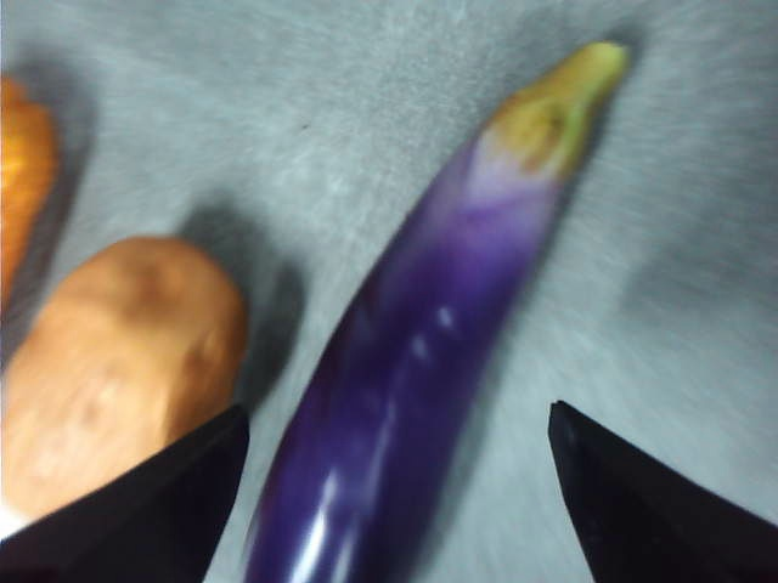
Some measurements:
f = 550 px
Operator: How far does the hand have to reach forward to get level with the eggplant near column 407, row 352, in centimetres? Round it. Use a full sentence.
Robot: Counting only the direction the gripper points, the eggplant near column 407, row 352 is ahead of the jaw tips by 1 centimetre.
